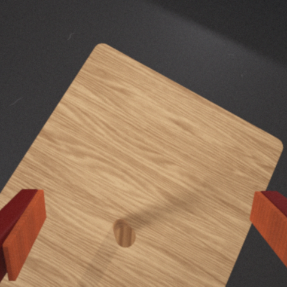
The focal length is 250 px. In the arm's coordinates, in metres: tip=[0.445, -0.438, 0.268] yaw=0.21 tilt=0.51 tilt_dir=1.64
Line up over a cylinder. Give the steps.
Cylinder: at (124, 233)
Spot straight below the gripper: (117, 195)
Gap right in the picture: about 0.003 m
Gap up in the picture: about -0.034 m
Picture right, in the arm's axes = (cos(yaw), sin(yaw)) = (cos(0.21), sin(0.21)) = (0.978, 0.208)
Picture up, in the arm's axes = (-sin(yaw), cos(yaw)) = (-0.208, 0.978)
Move = gap right * picture right + gap up * picture up = 0.003 * (0.978, 0.208) + (-0.034) * (-0.208, 0.978) = (0.010, -0.033) m
Goal = tip + move = (0.445, -0.438) + (0.010, -0.033) = (0.455, -0.471) m
Distance to move = sqrt(0.010^2 + (-0.033)^2) = 0.034 m
Lined up before the move (within 0.02 m)? 0.034 >= 0.02, so no
